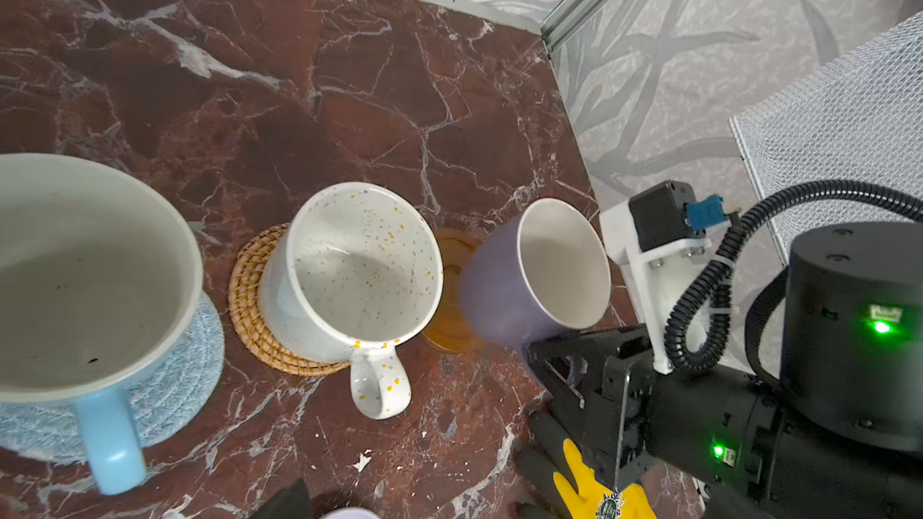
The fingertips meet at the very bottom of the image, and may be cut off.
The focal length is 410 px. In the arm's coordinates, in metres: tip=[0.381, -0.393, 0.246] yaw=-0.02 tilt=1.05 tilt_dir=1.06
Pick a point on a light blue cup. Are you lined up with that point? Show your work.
Light blue cup: at (62, 271)
Where the gripper would land if it went straight down: (267, 484)
Error right in the image ≈ -0.119 m
Error up in the image ≈ 0.098 m
Image right, in the arm's axes = (cos(yaw), sin(yaw)) = (cos(-0.02), sin(-0.02)) = (1.000, -0.020)
Image up, in the arm's axes = (-sin(yaw), cos(yaw)) = (0.020, 1.000)
Move = error right · image right + error up · image up = -0.119 · (1.000, -0.020) + 0.098 · (0.020, 1.000) = (-0.117, 0.100) m
Goal = tip + move = (0.381, -0.393) + (-0.117, 0.100) = (0.264, -0.293) m
Distance to move = √((-0.117)² + 0.100²) = 0.154 m
Lined up (within 0.02 m)? 0.154 ≥ 0.02, so no
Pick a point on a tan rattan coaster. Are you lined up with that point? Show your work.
Tan rattan coaster: at (249, 324)
Where the gripper would land if it went straight down: (267, 484)
Error right in the image ≈ -0.030 m
Error up in the image ≈ 0.089 m
Image right, in the arm's axes = (cos(yaw), sin(yaw)) = (cos(-0.02), sin(-0.02)) = (1.000, -0.020)
Image up, in the arm's axes = (-sin(yaw), cos(yaw)) = (0.020, 1.000)
Move = error right · image right + error up · image up = -0.030 · (1.000, -0.020) + 0.089 · (0.020, 1.000) = (-0.028, 0.090) m
Goal = tip + move = (0.381, -0.393) + (-0.028, 0.090) = (0.353, -0.303) m
Distance to move = √((-0.028)² + 0.090²) = 0.094 m
Lined up (within 0.02 m)? 0.094 ≥ 0.02, so no
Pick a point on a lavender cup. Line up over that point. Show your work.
Lavender cup: at (562, 268)
Where the gripper would land if it went straight down: (267, 484)
Error right in the image ≈ 0.154 m
Error up in the image ≈ 0.140 m
Image right, in the arm's axes = (cos(yaw), sin(yaw)) = (cos(-0.02), sin(-0.02)) = (1.000, -0.020)
Image up, in the arm's axes = (-sin(yaw), cos(yaw)) = (0.020, 1.000)
Move = error right · image right + error up · image up = 0.154 · (1.000, -0.020) + 0.140 · (0.020, 1.000) = (0.157, 0.137) m
Goal = tip + move = (0.381, -0.393) + (0.157, 0.137) = (0.538, -0.256) m
Distance to move = √(0.157² + 0.137²) = 0.208 m
Lined up before the move (within 0.02 m)? 0.208 ≥ 0.02, so no
